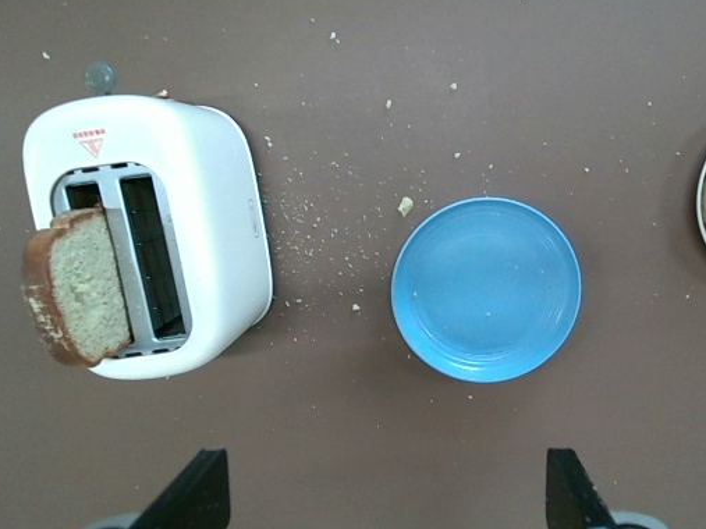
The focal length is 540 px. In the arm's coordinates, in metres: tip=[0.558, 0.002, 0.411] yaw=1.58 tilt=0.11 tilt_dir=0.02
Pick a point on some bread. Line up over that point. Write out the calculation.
Bread: pixel (71, 272)
Going straight down, the gripper lands at: (413, 241)
Gap right in the image ~ -0.230 m
Gap up in the image ~ 0.016 m (measured parallel to the ground, though from here the point appears below the landing spot)
Image right, in the arm's axes = (cos(yaw), sin(yaw)) = (cos(1.58), sin(1.58)) = (-0.009, 1.000)
Image up, in the arm's axes = (-sin(yaw), cos(yaw)) = (-1.000, -0.009)
Move = gap right * image right + gap up * image up = -0.230 * (-0.009, 1.000) + 0.016 * (-1.000, -0.009) = (-0.014, -0.230) m
Target = tip + move = (0.558, 0.002) + (-0.014, -0.230) = (0.544, -0.228) m
Distance to move = sqrt((-0.014)**2 + (-0.230)**2) = 0.230 m
Lined up to begin with (within 0.02 m)? 0.230 >= 0.02, so no
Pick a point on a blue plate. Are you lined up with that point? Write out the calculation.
Blue plate: pixel (485, 281)
Going straight down, the gripper lands at: (413, 241)
Gap right in the image ~ 0.076 m
Gap up in the image ~ -0.049 m
Image right, in the arm's axes = (cos(yaw), sin(yaw)) = (cos(1.58), sin(1.58)) = (-0.009, 1.000)
Image up, in the arm's axes = (-sin(yaw), cos(yaw)) = (-1.000, -0.009)
Move = gap right * image right + gap up * image up = 0.076 * (-0.009, 1.000) + (-0.049) * (-1.000, -0.009) = (0.048, 0.076) m
Target = tip + move = (0.558, 0.002) + (0.048, 0.076) = (0.606, 0.078) m
Distance to move = sqrt(0.048**2 + 0.076**2) = 0.090 m
Lined up (within 0.02 m)? 0.090 >= 0.02, so no
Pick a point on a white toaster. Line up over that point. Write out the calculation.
White toaster: pixel (166, 163)
Going straight down, the gripper lands at: (413, 241)
Gap right in the image ~ -0.179 m
Gap up in the image ~ 0.087 m
Image right, in the arm's axes = (cos(yaw), sin(yaw)) = (cos(1.58), sin(1.58)) = (-0.009, 1.000)
Image up, in the arm's axes = (-sin(yaw), cos(yaw)) = (-1.000, -0.009)
Move = gap right * image right + gap up * image up = -0.179 * (-0.009, 1.000) + 0.087 * (-1.000, -0.009) = (-0.085, -0.180) m
Target = tip + move = (0.558, 0.002) + (-0.085, -0.180) = (0.473, -0.178) m
Distance to move = sqrt((-0.085)**2 + (-0.180)**2) = 0.199 m
Lined up to begin with (within 0.02 m)? 0.199 >= 0.02, so no
